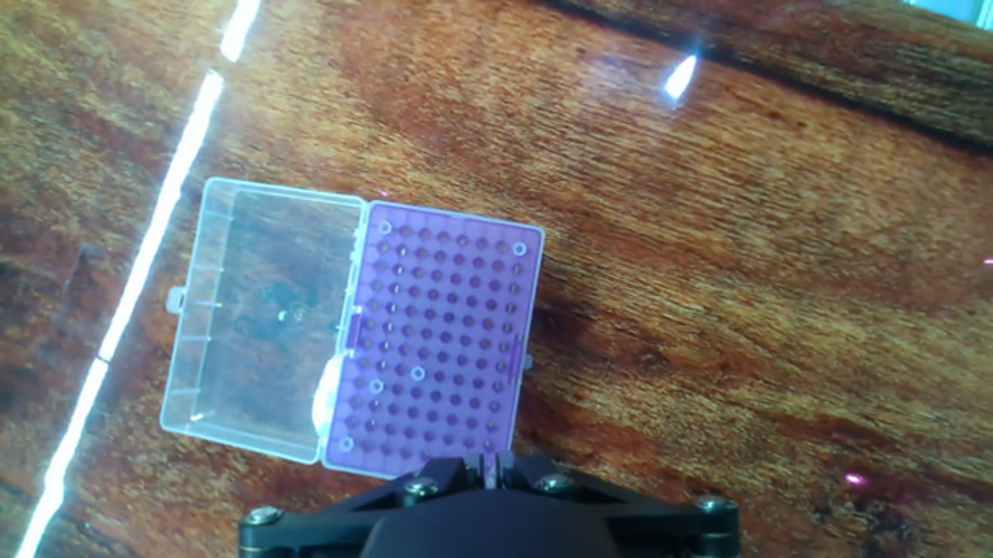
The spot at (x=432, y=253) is five centimetres above the table.
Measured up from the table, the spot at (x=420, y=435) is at five centimetres.
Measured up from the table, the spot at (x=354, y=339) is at five centimetres.
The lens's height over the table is thirty-six centimetres.
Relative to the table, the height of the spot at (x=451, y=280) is five centimetres.
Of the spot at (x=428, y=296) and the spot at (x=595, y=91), the spot at (x=428, y=296) is higher.
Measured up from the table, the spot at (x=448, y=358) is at five centimetres.
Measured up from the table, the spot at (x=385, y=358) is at five centimetres.
